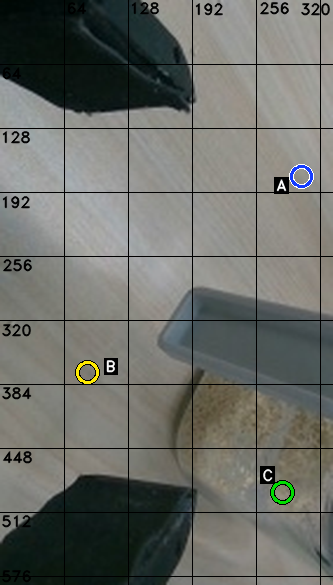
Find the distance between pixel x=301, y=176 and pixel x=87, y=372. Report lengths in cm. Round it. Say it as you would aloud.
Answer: twelve centimetres
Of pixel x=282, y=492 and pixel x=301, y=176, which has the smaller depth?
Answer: pixel x=282, y=492
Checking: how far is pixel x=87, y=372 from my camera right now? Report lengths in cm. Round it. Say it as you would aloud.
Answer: seventeen centimetres
